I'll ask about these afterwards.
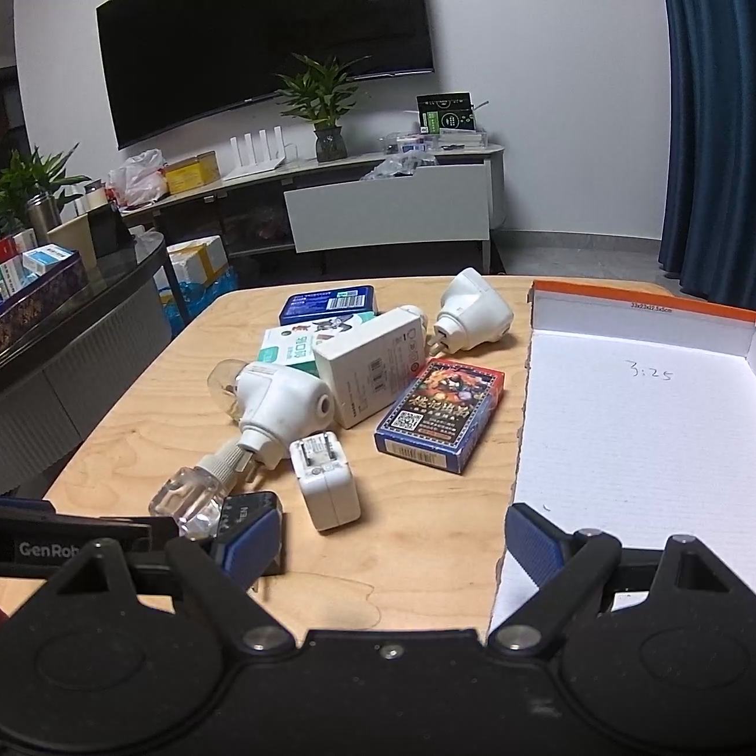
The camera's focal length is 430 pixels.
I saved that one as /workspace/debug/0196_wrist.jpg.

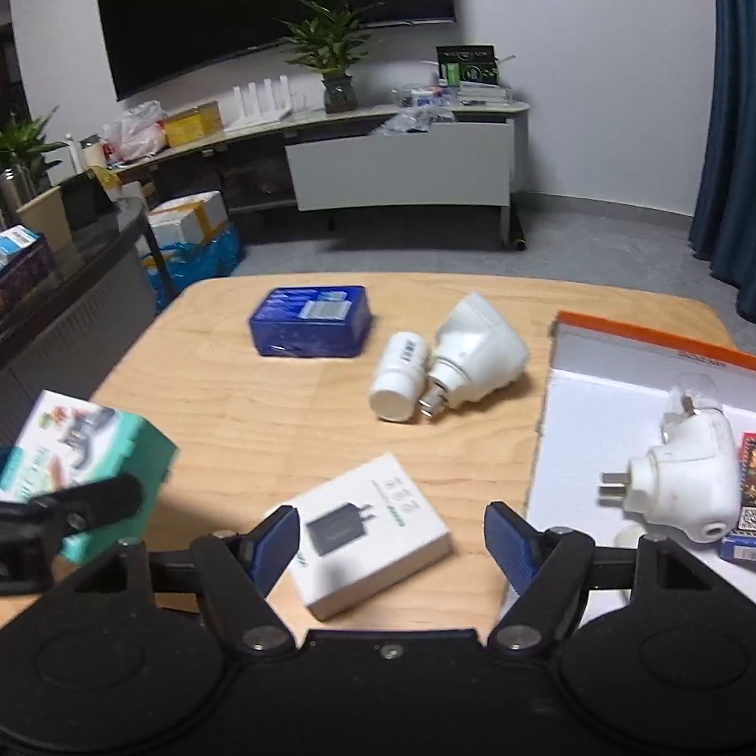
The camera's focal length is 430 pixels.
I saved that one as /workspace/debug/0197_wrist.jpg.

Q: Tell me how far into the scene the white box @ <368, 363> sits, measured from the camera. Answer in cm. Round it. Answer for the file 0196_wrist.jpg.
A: 27 cm
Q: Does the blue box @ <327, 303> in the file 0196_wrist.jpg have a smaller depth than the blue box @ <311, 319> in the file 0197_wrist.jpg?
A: Nope
